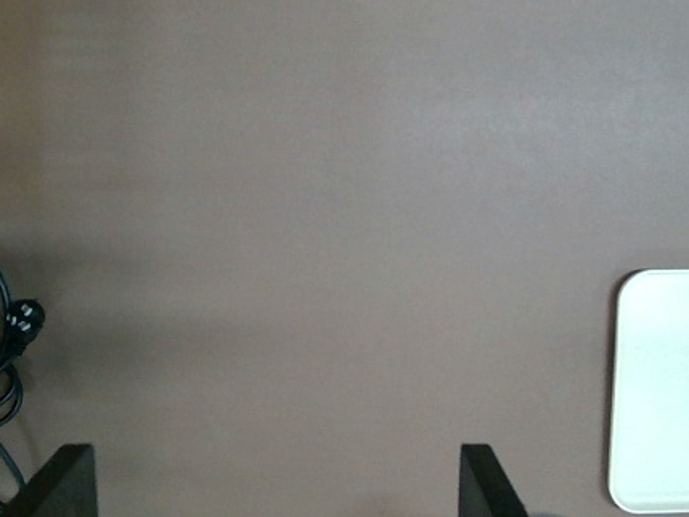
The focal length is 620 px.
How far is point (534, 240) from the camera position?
1.997 ft

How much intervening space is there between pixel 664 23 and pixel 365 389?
45.6 cm

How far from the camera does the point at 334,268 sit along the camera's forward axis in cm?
60.4

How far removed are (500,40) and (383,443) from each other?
41.0 cm

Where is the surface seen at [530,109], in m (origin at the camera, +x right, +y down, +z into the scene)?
(0.178, -0.142, 0.588)

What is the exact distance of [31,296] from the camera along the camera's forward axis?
1.941ft

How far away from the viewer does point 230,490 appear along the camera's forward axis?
2.082 ft

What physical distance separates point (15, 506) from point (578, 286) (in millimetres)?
585

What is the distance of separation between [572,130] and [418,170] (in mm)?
154

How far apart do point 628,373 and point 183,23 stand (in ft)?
1.81

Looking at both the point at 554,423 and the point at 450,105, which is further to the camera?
the point at 554,423

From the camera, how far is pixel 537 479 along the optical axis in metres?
0.65

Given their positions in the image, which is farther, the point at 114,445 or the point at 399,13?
the point at 114,445

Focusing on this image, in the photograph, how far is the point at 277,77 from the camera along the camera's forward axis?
0.57m

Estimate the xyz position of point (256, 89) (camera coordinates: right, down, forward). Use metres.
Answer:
(-0.082, -0.158, 0.574)

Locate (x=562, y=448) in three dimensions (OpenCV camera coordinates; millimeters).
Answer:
(225, 195, 649)

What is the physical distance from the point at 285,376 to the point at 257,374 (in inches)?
1.06

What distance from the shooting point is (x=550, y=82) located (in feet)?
1.92

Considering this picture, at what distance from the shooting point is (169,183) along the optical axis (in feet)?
1.91

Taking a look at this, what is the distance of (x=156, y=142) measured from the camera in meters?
0.57

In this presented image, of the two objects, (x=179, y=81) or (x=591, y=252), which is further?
(x=591, y=252)
